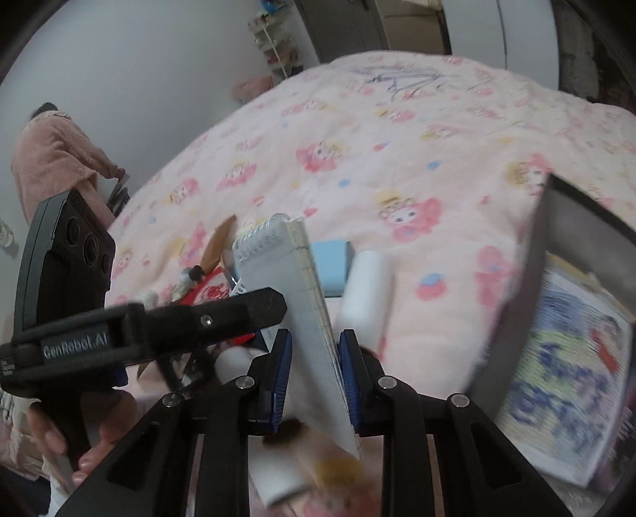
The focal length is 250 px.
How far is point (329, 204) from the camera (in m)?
0.320
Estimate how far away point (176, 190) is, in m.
0.498
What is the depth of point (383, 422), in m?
0.061
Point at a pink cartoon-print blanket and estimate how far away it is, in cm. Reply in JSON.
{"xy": [425, 160], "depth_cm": 30.7}
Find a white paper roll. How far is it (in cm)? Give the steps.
Location: (365, 304)
Endpoints: (343, 293), (389, 305)
Size in pixels = sqrt((389 - 343)**2 + (305 - 293)**2) = 48 px
Real size ~ 4.1 cm
Depth = focal length * real size / size in pixels = 250 * 4.1 / 48 = 21.4 cm
